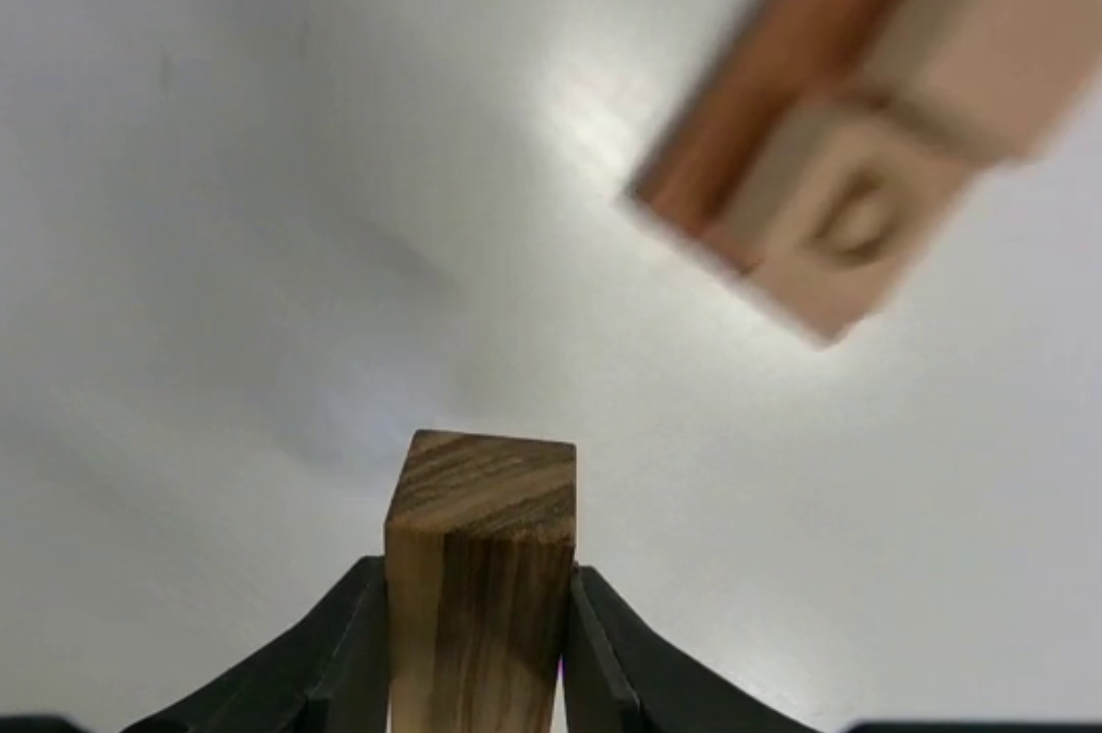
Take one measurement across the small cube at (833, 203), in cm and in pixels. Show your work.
Physical size ~ 4.1 cm
Opposite edges: (762, 152), (911, 259)
Size in pixels = sqrt((911 - 762)**2 + (259 - 152)**2) = 183 px
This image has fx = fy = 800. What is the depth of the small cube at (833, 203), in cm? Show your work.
Depth = focal length * physical size / size in pixels = 800 * 4.1 / 183 = 17.9 cm
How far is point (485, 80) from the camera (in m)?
0.188
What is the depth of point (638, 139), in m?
0.194
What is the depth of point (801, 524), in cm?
24.1
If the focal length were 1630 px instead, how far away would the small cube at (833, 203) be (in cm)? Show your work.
Depth = focal length * physical size / size in pixels = 1630 * 4.1 / 183 = 36.5 cm
